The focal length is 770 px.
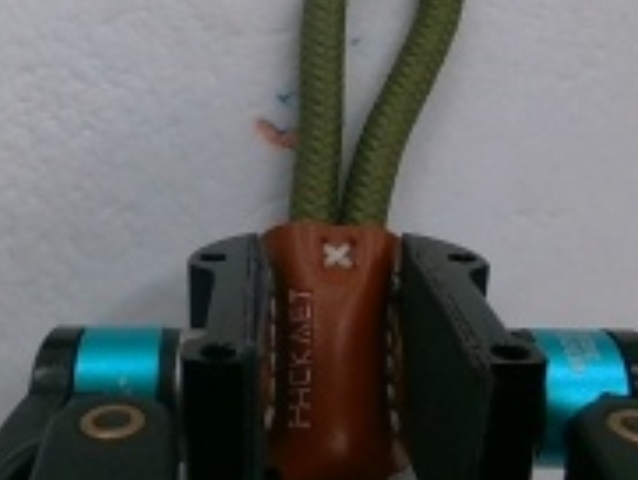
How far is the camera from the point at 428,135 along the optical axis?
0.422 ft

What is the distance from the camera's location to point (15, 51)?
0.397ft

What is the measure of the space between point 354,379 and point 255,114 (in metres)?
0.052

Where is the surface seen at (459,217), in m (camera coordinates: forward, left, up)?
(0.126, -0.022, 0.004)

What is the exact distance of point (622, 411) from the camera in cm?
7.5

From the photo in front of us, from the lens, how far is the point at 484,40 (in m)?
0.137

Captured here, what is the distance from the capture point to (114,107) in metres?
0.121

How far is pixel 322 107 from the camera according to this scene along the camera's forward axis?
10.6 centimetres

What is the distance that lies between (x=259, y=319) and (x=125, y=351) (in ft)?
0.049

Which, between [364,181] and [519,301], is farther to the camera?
[519,301]

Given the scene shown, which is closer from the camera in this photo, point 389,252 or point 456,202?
point 389,252

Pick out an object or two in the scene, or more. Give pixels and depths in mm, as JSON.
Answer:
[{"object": "keychain", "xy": [333, 372], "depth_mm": 92}]

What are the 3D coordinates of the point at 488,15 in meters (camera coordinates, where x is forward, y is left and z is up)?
(0.138, -0.029, 0.039)

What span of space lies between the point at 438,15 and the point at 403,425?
60mm

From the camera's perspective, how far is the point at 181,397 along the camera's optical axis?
3.08 inches

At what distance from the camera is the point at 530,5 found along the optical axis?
141 mm

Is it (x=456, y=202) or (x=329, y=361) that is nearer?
(x=329, y=361)
